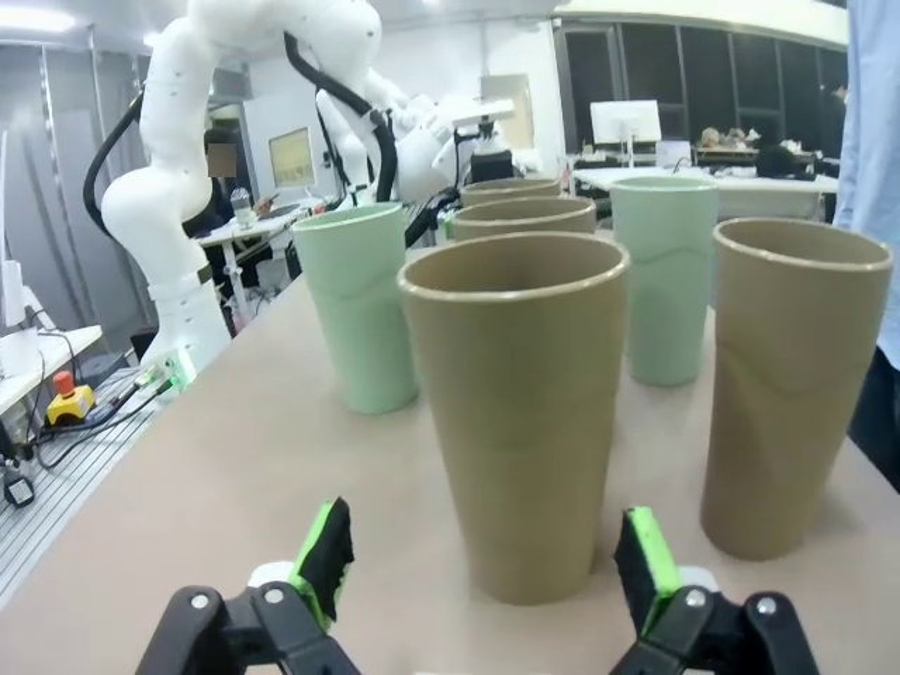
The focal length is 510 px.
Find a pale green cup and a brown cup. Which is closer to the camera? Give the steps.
Pale green cup: pixel (352, 252), depth ≈ 34.5 cm
Brown cup: pixel (570, 217), depth ≈ 26.3 cm
Comparison: 26.3 < 34.5
Answer: brown cup
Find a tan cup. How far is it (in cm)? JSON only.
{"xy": [802, 296], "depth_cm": 15.0}
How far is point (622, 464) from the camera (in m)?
0.31
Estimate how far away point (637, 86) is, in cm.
522.3
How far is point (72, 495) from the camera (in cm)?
55.2
